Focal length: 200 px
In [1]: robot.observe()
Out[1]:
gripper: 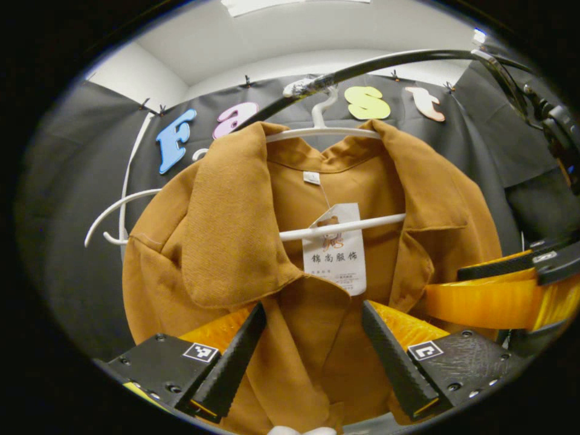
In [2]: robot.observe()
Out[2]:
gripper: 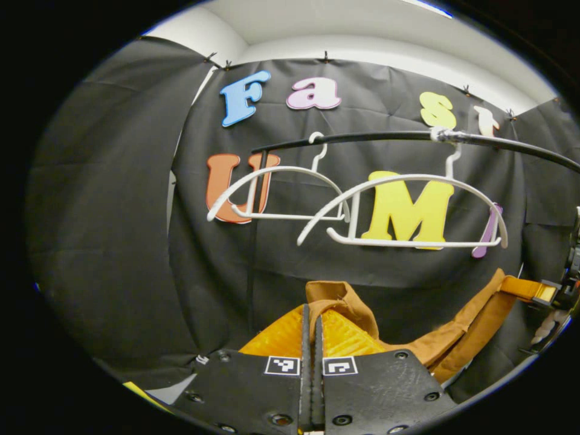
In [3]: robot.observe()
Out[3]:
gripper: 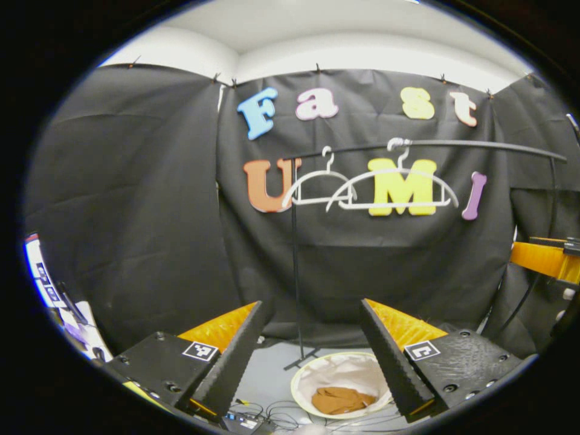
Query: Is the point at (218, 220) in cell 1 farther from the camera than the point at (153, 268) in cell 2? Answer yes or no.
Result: no
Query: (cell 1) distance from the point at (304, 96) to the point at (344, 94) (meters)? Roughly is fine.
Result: 0.65 meters
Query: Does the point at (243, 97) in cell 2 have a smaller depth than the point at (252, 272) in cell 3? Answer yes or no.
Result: yes
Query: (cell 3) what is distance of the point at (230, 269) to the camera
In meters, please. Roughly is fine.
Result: 0.99 meters
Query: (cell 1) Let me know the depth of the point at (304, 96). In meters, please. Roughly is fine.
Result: 0.17 meters
